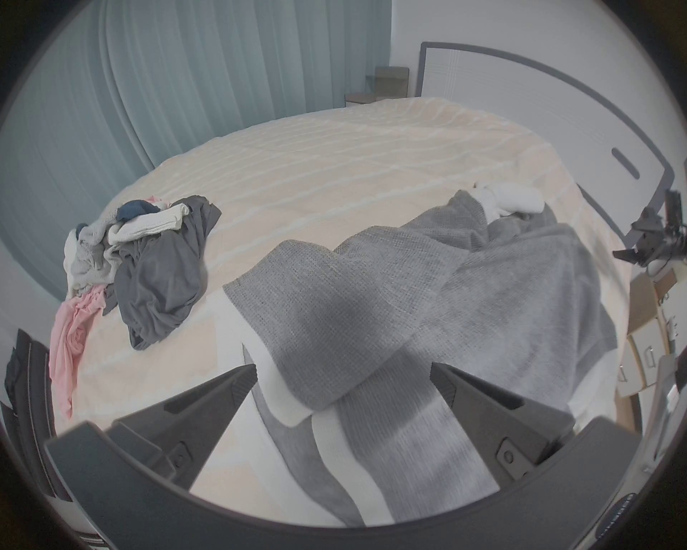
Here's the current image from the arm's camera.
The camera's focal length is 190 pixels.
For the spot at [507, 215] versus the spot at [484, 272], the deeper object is the spot at [507, 215].
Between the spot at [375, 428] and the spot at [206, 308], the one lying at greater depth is the spot at [206, 308].
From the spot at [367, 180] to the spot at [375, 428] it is 13.6 in.
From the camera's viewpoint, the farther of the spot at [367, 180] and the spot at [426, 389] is the spot at [367, 180].
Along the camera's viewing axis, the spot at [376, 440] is 4.2 in out.
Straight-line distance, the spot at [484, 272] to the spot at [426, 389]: 5.6 in.
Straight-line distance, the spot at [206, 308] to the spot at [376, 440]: 8.5 in.
